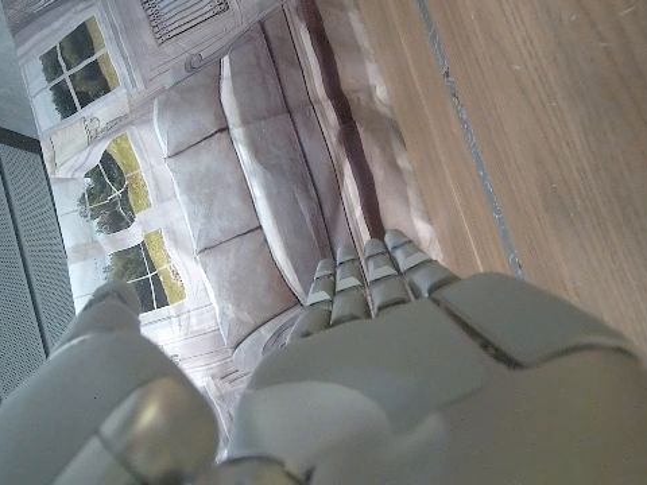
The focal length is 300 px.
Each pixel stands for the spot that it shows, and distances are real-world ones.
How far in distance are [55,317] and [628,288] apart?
5.810 ft

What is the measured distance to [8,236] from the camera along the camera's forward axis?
3.921 ft

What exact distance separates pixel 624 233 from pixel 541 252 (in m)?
0.088

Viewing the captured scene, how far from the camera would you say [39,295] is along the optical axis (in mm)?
1247

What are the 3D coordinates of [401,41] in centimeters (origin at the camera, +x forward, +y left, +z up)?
(44.1, -11.0, 26.5)

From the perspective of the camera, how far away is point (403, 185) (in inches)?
23.03

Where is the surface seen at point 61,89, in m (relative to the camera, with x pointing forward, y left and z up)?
(0.723, 0.643, 0.344)

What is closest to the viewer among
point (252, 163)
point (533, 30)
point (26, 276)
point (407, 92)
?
point (533, 30)

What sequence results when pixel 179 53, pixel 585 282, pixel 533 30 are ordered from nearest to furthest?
pixel 533 30 < pixel 585 282 < pixel 179 53

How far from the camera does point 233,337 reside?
0.582 meters

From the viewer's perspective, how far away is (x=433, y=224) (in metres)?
0.567

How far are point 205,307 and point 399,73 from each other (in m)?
0.525

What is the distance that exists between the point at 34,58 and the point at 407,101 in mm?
907

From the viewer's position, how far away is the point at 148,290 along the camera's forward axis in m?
0.672

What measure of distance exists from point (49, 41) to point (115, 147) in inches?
14.75

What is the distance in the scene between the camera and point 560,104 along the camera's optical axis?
19.4 centimetres

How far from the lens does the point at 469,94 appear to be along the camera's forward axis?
0.980ft

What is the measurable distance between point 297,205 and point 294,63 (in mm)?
254

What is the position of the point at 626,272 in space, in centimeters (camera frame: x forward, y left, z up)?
(18.3, -17.9, -1.7)

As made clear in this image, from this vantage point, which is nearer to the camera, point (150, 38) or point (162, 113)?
point (162, 113)

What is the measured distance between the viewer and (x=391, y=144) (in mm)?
593

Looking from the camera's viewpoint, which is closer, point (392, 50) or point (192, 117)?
point (392, 50)

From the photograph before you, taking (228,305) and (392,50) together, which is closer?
(392,50)
